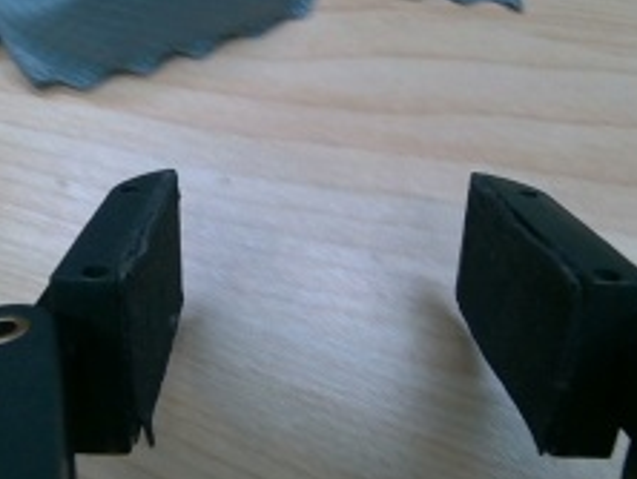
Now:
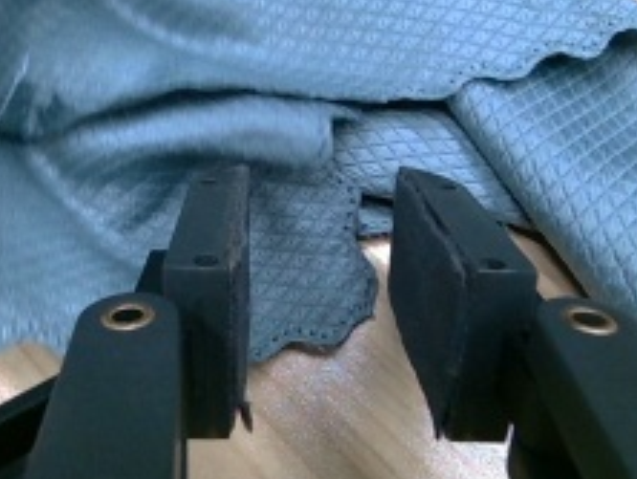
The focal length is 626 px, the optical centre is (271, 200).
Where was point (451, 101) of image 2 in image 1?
moved
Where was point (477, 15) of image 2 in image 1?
out of view
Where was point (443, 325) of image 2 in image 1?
on the gripper
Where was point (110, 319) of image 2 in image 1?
on the gripper
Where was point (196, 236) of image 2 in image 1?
on the gripper
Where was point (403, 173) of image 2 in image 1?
on the gripper
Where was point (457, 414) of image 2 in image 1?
on the gripper
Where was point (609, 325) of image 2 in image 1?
on the gripper
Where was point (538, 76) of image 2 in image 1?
out of view
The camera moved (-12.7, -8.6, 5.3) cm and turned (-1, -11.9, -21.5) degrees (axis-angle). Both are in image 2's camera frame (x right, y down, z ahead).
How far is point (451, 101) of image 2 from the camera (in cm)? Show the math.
In image 1: it moved, so can't triangulate
Depth ≈ 10.5 cm
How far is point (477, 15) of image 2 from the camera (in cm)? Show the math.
In image 1: out of view, so can't triangulate
Depth ≈ 10.5 cm
